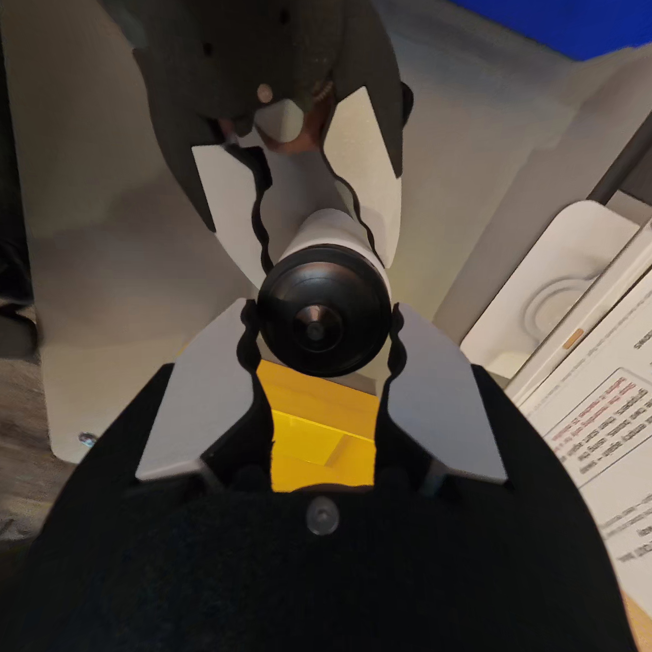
depth of pixel (105, 423) relative to pixel (259, 272), how much more
Measure in cm.
Answer:
29.0 centimeters.
Distance from pixel (259, 272) to pixel (208, 477) (cm)?
Answer:
12.6 centimeters.
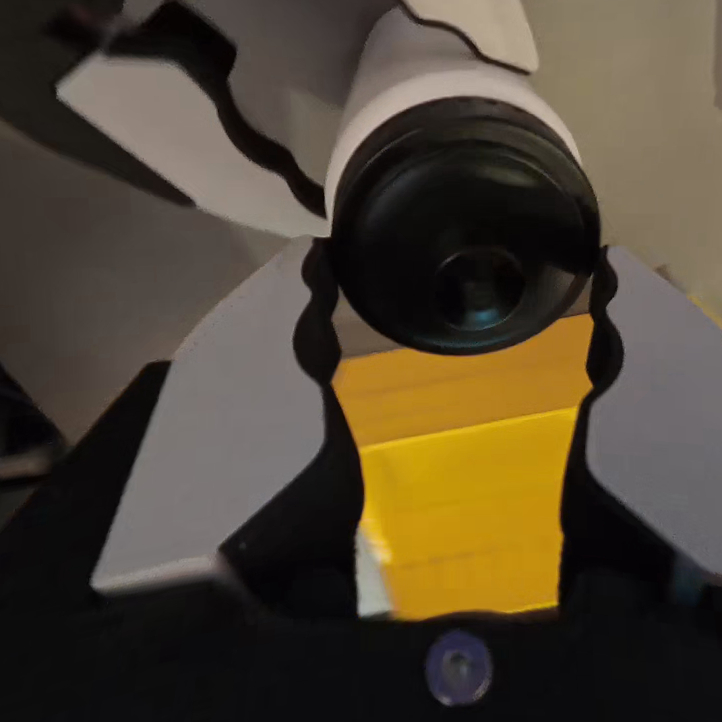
depth of pixel (688, 216) relative to pixel (534, 138), how much more
Measure in cm.
Answer:
21.6 centimeters.
Distance from pixel (23, 625) to pixel (25, 268) (cm)?
Answer:
37.0 centimeters.
